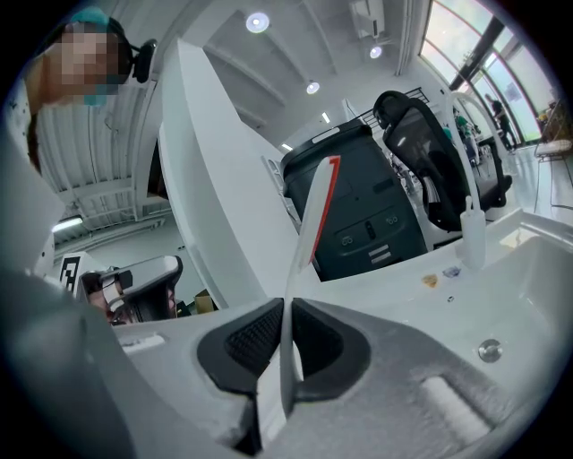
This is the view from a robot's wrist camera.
**Question:** Could you estimate how far pixel column 218, row 247 is from the camera?
**Answer:** 0.305m

**Question:** I need to know: is pixel column 252, row 319 over 0.04m from the camera? True or false?
**Answer:** true

**Question:** Pixel column 211, row 129 is how far from pixel column 301, row 170?
**Answer:** 0.413m

**Question:** depth of pixel column 179, row 208
**Answer:** 0.969m

**Question:** Distance of pixel column 301, row 170 from the lens?
**Answer:** 0.605m

**Question:** Distance, pixel column 218, row 247 to pixel column 369, row 201?
**Answer:** 0.602m

